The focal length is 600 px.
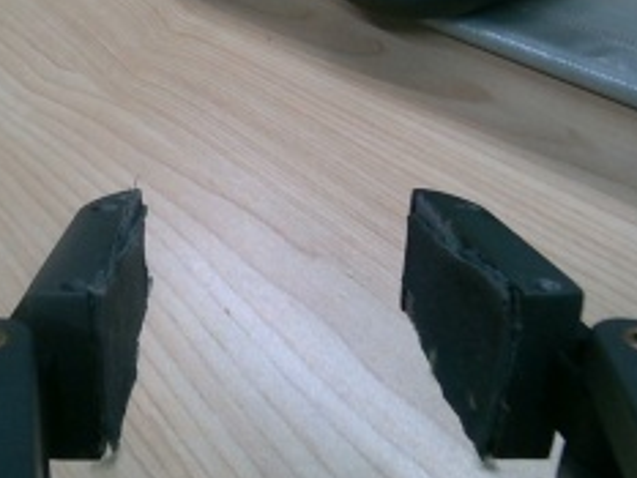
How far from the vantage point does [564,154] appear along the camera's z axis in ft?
0.715

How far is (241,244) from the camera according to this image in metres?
0.205

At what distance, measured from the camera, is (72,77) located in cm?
26.3

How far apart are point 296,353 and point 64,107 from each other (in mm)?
159

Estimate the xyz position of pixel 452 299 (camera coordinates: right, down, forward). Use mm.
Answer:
(19, 8, 90)

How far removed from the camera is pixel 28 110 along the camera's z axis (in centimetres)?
25.4

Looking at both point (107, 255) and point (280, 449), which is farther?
point (280, 449)

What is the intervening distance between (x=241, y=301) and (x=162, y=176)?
0.216 ft

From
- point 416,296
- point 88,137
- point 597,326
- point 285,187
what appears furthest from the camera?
point 88,137

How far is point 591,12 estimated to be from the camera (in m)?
0.250

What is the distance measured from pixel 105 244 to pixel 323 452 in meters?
0.107

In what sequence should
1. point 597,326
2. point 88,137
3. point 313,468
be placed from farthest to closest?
point 88,137
point 313,468
point 597,326

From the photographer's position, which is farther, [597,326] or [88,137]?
[88,137]

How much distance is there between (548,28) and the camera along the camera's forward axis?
0.244 meters

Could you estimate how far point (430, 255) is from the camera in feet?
0.312

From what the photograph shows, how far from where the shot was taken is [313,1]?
27.9 centimetres

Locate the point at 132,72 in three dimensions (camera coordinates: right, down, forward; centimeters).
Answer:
(-8.6, -7.7, 26.2)

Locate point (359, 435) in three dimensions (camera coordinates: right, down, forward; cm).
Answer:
(1.0, 5.3, 16.8)

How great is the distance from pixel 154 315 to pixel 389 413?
7.9 centimetres

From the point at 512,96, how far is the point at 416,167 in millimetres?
50

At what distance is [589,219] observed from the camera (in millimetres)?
202

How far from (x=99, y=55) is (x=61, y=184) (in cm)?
8.0

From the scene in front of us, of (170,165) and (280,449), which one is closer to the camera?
(280,449)
